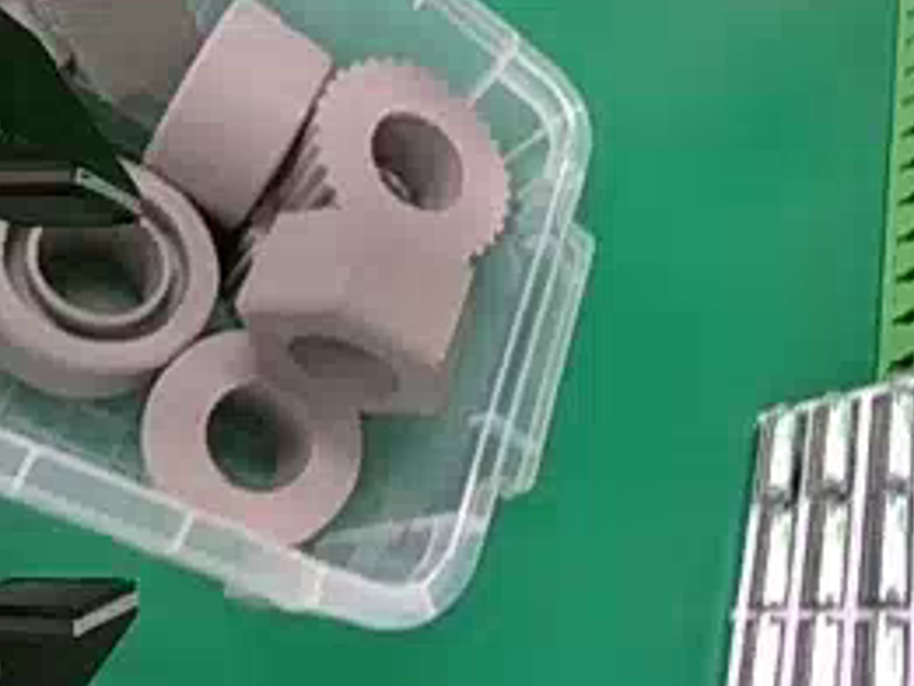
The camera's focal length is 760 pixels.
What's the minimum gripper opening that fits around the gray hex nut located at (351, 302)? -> 8.6 cm
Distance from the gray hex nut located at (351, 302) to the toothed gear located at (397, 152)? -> 14.6 cm
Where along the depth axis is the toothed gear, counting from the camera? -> 39.0 cm
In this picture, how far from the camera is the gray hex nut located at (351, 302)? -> 27.7 cm
